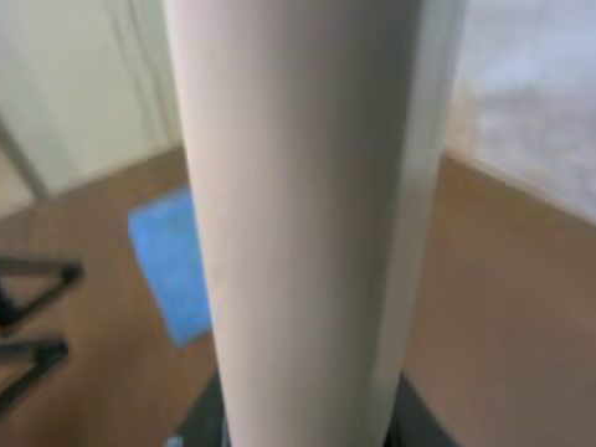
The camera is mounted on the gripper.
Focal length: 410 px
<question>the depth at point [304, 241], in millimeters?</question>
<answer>48</answer>
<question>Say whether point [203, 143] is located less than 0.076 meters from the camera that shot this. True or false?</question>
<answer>true</answer>
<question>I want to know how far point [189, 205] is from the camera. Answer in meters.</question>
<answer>0.668</answer>
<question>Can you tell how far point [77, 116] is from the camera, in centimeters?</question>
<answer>138.8</answer>
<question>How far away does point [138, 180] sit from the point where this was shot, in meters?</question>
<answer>0.770</answer>
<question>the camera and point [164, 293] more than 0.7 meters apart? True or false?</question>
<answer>false</answer>
